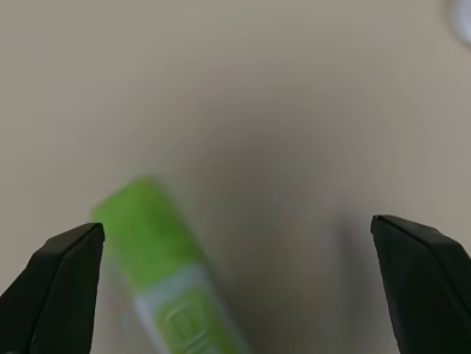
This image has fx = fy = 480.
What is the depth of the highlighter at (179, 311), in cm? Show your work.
True size ≈ 2.5 cm
Edge pixels: (145, 329), (217, 292)
Apparent size = √((217 - 145)² + (329 - 292)²) = 81 px
Distance = focal length × true size / apparent size = 480 × 2.5 / 81 = 14.8 cm
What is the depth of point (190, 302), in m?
0.145
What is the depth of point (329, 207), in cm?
15.5
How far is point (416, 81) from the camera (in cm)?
15.4
